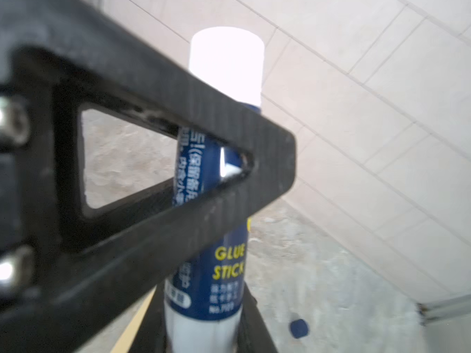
Input: How far is the blue glue stick at (225, 261) displaced vertically from the end effector's aim, in the end effector frame? A rough figure will do.
Output: 3 cm up
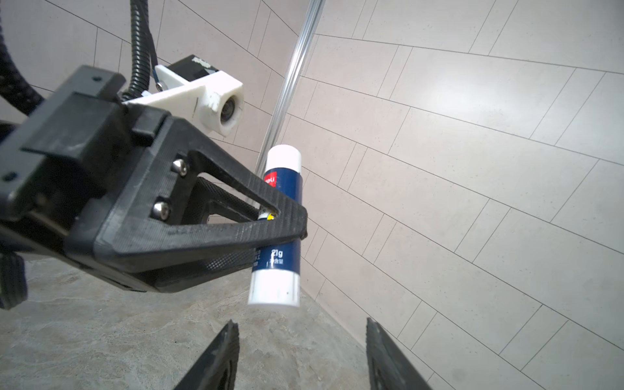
Input: How far is the blue-and-white glue stick at (285, 256) displaced vertically from the end effector's aim, in the end effector frame? A rough figure will do.
Output: 2 cm up
